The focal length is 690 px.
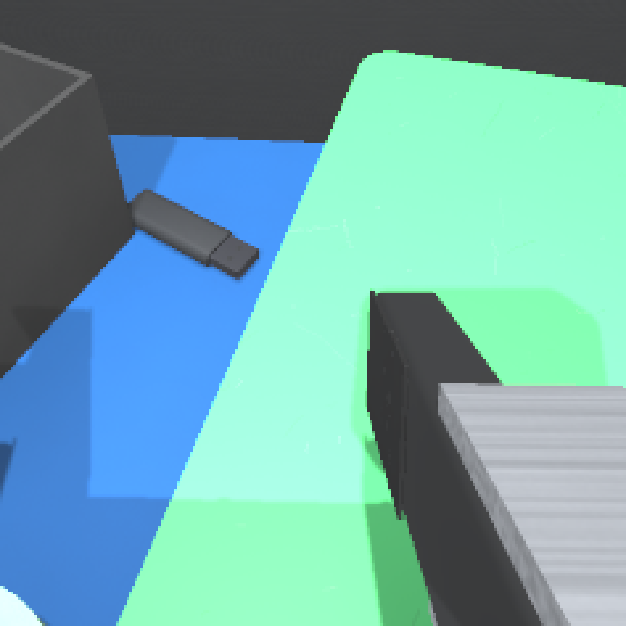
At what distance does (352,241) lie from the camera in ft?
0.782

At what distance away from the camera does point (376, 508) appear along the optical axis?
7.41 inches

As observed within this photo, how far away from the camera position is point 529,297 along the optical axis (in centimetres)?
22.6

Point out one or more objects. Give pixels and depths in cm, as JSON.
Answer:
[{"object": "plug", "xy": [191, 233], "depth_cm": 23.3}]

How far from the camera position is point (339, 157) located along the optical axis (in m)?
0.263

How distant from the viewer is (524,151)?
0.265 m

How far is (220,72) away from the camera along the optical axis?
57.5 cm

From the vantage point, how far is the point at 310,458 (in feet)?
0.640
